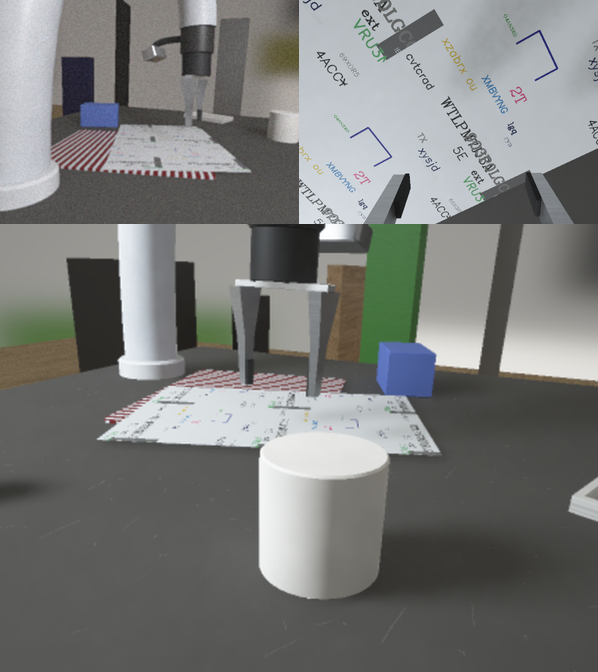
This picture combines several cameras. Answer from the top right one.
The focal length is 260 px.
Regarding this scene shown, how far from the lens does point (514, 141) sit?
0.182 metres

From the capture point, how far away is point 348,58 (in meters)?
0.168

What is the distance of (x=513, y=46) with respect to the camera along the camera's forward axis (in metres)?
0.157

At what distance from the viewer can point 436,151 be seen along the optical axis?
0.189m

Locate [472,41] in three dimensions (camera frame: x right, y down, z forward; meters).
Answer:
(0.015, -0.043, 0.158)

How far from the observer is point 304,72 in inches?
6.83

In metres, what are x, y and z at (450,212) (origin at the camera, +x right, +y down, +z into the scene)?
(0.002, 0.079, 0.210)

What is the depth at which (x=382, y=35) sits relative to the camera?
0.527 feet

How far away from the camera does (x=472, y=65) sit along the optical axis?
16.3 centimetres

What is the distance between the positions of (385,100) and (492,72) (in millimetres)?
73

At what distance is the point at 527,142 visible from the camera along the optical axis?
0.181 m

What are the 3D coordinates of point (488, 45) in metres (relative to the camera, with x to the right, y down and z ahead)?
(0.025, -0.041, 0.158)

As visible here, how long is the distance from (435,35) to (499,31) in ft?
0.128

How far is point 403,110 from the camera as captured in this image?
0.179 m
